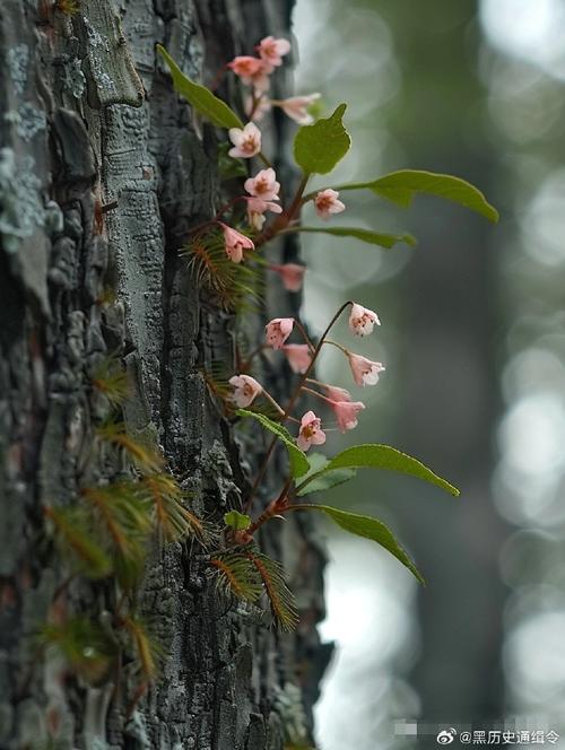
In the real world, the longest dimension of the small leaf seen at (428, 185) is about 5 cm.
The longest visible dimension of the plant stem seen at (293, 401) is 7 cm.
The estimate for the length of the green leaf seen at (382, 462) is 4 cm.
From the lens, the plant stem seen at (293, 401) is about 45 cm away.
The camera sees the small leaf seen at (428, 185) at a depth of 48 cm.
